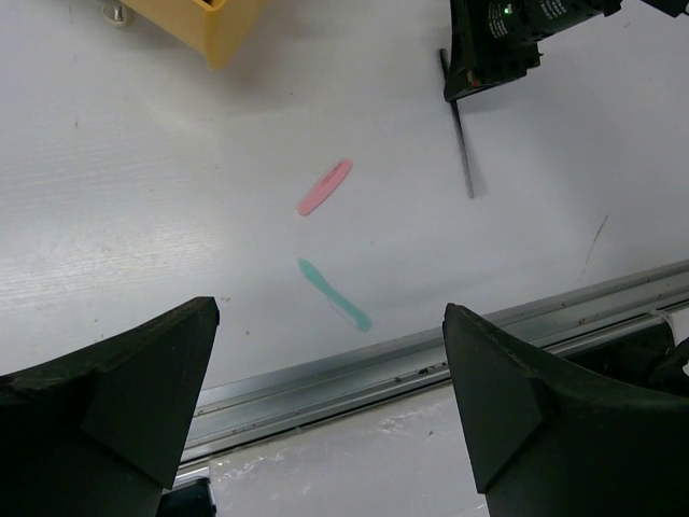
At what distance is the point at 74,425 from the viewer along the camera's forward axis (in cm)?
7.4

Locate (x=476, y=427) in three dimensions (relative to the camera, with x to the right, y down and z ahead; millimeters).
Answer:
(35, 44, 113)

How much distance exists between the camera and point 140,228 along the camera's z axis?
0.401 m

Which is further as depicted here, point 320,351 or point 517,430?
point 320,351

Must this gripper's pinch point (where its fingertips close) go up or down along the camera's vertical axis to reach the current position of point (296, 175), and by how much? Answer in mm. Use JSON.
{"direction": "up", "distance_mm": 108}

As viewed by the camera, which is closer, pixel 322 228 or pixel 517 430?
pixel 517 430

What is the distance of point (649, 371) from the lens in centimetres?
46.9

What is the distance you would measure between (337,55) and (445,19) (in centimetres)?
14.4

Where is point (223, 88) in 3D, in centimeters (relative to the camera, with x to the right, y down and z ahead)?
(-12.2, -17.5, 42.3)

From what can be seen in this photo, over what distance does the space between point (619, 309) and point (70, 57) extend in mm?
694

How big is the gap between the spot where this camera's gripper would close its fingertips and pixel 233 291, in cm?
29.3

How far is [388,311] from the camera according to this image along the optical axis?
46.7 cm

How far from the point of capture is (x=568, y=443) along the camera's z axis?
0.066 meters

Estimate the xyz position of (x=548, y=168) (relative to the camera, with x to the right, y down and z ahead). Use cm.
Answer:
(25.6, -11.8, 52.8)

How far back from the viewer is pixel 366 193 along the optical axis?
0.462 meters

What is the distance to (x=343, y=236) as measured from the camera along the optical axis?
45.4 centimetres

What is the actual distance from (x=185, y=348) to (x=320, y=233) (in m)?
0.329

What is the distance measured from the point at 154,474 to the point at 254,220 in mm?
341

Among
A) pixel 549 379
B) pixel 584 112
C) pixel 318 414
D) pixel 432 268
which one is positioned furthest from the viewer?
pixel 584 112

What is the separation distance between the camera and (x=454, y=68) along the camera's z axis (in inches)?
17.75

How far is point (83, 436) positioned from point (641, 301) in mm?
672

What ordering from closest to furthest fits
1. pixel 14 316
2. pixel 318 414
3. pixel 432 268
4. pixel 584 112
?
pixel 14 316
pixel 318 414
pixel 432 268
pixel 584 112

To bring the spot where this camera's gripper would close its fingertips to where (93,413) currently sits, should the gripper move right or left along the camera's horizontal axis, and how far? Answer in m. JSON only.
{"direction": "left", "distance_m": 0.042}

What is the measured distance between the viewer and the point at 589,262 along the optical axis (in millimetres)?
543

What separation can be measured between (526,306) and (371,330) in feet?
0.666

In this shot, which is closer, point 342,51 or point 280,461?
point 280,461

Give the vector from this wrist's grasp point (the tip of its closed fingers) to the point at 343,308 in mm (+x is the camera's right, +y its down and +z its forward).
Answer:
(5, 33, 304)
